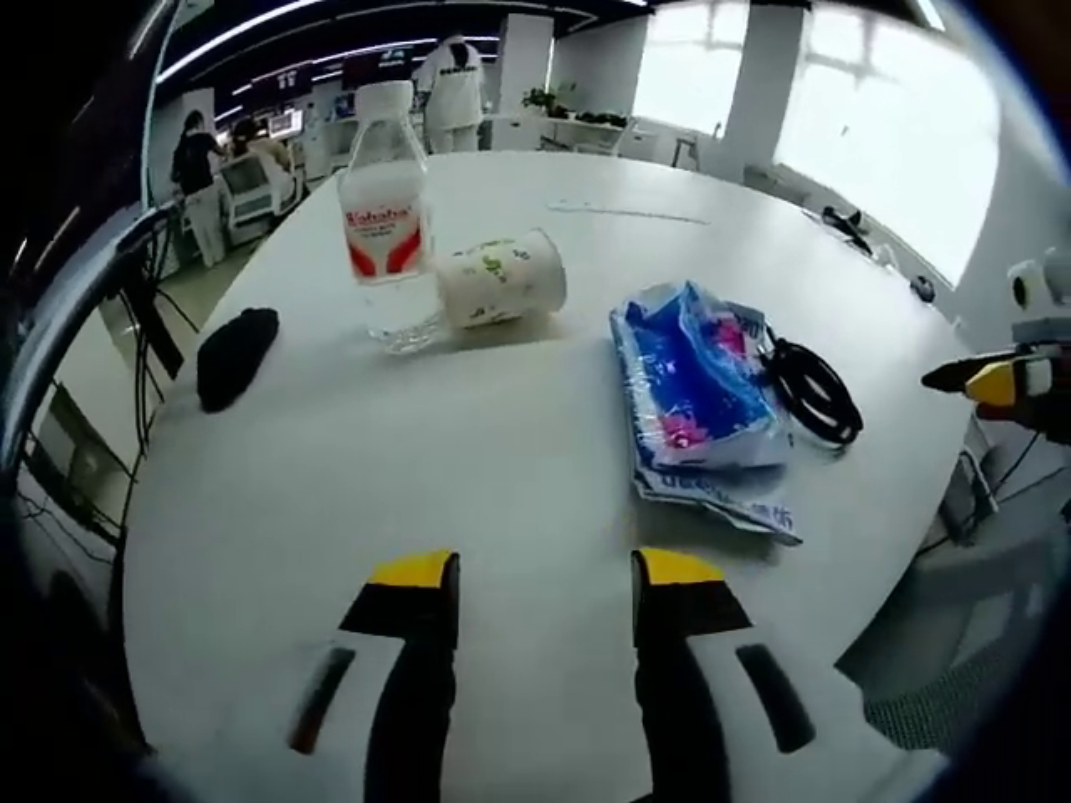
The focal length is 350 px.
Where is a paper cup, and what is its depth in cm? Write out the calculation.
Location: (504, 280)
Edges: (442, 293), (562, 266)
Apparent size = √((562 − 442)² + (293 − 266)²) = 123 px
Actual size ≈ 8.0 cm
Depth = focal length × actual size ÷ apparent size = 350 × 8.0 ÷ 123 = 22.8 cm
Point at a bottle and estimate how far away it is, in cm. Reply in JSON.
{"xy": [380, 184], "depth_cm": 14.2}
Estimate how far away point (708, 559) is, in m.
0.153
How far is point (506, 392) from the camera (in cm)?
21.6
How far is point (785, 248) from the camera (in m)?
0.539
